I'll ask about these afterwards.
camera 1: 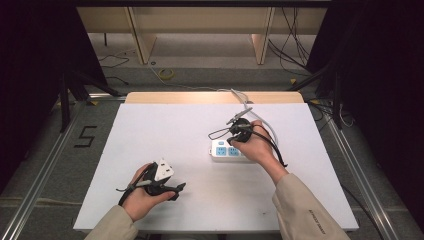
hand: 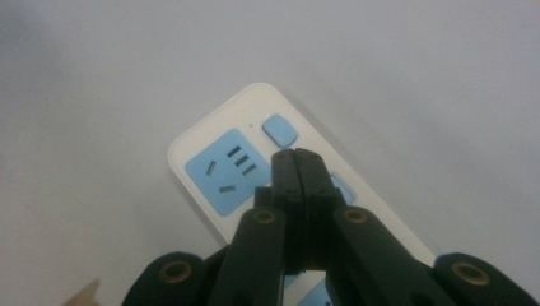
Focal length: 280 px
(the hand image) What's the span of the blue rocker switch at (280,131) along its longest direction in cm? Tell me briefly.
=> Around 1.8 cm long.
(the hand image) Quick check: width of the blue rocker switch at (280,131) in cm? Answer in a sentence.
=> My estimate is 1.3 cm.
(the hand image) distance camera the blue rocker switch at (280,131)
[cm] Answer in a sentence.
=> The blue rocker switch at (280,131) sits about 14.4 cm away.
